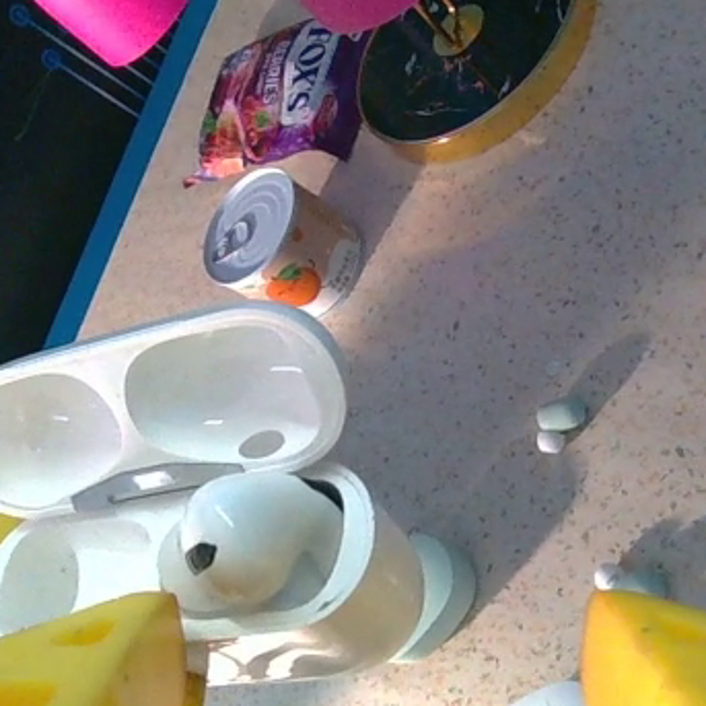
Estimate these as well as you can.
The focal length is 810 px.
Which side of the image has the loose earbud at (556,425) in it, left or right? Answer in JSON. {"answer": "right"}
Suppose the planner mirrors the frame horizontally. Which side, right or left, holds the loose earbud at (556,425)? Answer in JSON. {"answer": "left"}
